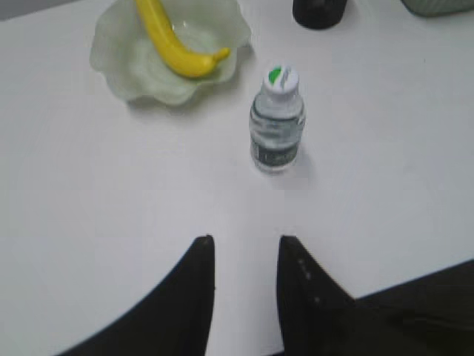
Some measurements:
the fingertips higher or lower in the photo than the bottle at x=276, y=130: Lower.
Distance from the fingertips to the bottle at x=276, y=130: 25 centimetres.
